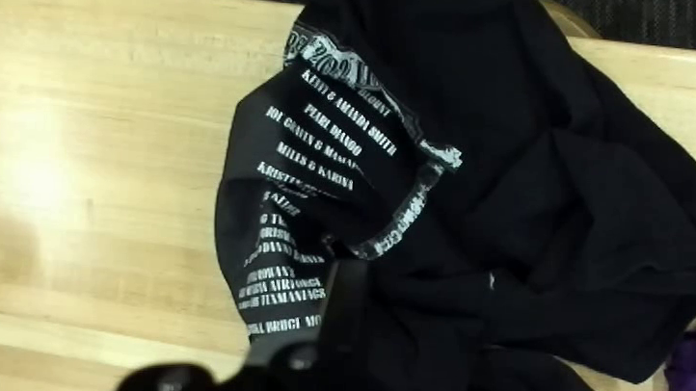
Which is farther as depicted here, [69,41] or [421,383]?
[69,41]

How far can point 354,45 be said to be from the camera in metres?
0.408

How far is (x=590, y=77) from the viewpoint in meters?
0.425

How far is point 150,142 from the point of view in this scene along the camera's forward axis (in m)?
0.546

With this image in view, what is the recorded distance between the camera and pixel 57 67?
1.828 ft

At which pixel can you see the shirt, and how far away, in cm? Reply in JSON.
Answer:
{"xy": [495, 185], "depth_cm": 43.1}

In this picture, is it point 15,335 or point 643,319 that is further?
point 15,335

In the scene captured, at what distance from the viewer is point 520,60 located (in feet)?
1.381

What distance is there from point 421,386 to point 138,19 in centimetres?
32.8

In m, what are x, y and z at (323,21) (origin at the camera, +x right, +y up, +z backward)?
(-0.013, 0.101, -0.417)

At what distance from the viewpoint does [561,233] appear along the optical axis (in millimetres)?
421

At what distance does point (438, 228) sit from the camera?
441mm

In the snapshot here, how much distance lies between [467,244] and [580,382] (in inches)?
4.63

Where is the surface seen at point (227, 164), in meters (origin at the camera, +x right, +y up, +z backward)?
(-0.071, 0.019, -0.439)

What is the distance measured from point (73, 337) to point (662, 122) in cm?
47.4

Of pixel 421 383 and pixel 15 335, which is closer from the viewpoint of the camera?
pixel 421 383

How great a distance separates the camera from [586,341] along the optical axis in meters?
0.450

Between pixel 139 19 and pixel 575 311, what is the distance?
0.366 metres
